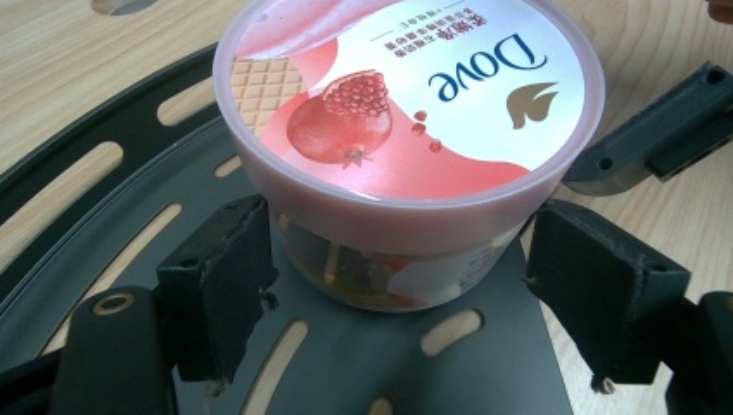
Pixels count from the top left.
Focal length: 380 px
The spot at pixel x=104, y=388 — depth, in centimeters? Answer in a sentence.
In camera coordinates, the spot at pixel x=104, y=388 has a depth of 4.7 centimeters.
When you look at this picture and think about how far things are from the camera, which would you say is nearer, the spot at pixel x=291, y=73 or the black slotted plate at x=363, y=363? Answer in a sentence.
Of the spot at pixel x=291, y=73 and the black slotted plate at x=363, y=363, the camera is closer to the spot at pixel x=291, y=73.
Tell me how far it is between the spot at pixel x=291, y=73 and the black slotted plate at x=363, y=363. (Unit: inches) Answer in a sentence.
The vector from the spot at pixel x=291, y=73 to the black slotted plate at x=363, y=363 has a length of 4.0 inches.
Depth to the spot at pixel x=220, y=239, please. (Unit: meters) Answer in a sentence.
The spot at pixel x=220, y=239 sits 0.074 meters from the camera.
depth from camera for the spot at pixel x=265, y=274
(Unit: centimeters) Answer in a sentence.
In this image, the depth of the spot at pixel x=265, y=274 is roughly 9.0 centimeters.
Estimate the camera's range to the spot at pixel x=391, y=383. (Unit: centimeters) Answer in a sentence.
Measured from the camera, the spot at pixel x=391, y=383 is 13.0 centimeters away.
